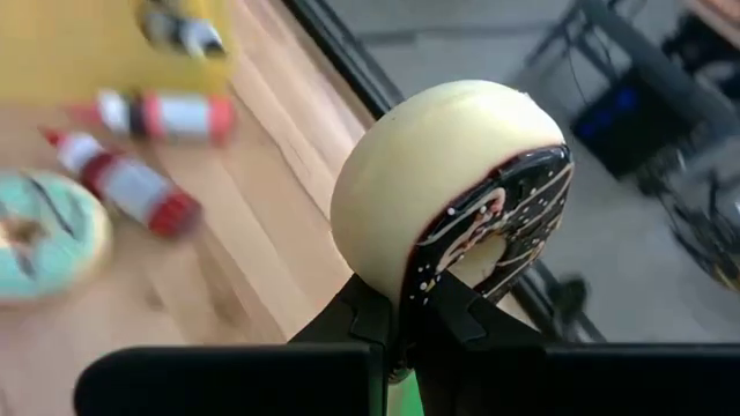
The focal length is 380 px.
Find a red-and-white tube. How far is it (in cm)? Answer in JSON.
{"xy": [113, 175], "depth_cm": 25.5}
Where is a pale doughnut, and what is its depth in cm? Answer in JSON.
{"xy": [451, 190], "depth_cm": 7.4}
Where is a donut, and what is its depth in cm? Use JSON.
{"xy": [54, 224], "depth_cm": 22.8}
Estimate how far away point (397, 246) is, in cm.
7.5
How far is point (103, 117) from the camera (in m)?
0.288
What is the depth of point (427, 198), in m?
0.074
